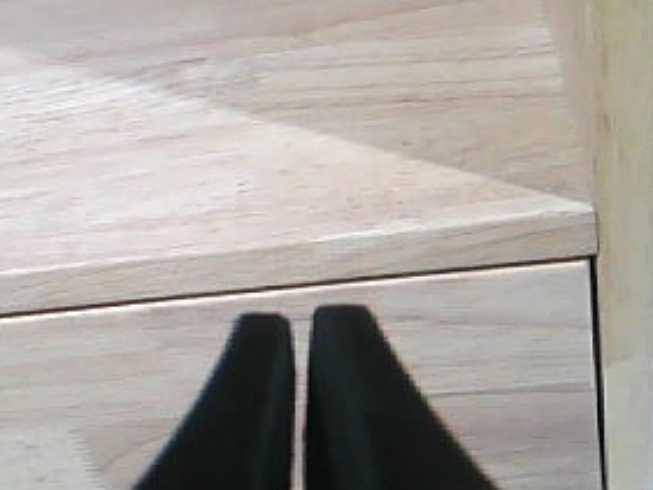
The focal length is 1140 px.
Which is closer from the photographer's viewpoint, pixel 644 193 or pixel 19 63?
pixel 644 193

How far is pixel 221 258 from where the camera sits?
33.8 cm

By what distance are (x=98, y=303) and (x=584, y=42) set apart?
16.1cm

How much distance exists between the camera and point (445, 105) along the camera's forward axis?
1.226 feet

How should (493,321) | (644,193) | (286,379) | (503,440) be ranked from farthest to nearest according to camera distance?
(503,440) > (493,321) > (644,193) > (286,379)

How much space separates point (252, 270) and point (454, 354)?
0.069 meters

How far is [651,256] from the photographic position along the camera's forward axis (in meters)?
0.338

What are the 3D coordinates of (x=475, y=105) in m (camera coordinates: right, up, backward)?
(0.049, 0.045, -0.372)

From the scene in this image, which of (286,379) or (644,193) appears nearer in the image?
(286,379)

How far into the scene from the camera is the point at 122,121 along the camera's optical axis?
393 millimetres

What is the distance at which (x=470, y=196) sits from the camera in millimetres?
340

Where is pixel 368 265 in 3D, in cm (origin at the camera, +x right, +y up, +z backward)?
(1.2, -0.6, -34.0)

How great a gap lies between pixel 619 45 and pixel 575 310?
0.091 meters

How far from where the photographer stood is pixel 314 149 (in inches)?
14.39

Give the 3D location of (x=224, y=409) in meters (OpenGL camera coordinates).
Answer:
(-0.006, -0.009, -0.065)

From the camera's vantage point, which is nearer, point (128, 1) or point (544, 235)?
point (544, 235)

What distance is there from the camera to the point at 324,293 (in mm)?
343

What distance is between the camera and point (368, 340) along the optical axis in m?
0.083

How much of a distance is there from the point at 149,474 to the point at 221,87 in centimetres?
33.3

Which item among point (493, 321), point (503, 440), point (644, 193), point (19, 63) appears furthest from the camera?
point (19, 63)

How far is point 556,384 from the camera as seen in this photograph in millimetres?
370

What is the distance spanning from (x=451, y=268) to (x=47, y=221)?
0.126 m

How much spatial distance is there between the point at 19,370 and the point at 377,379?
1.002 ft
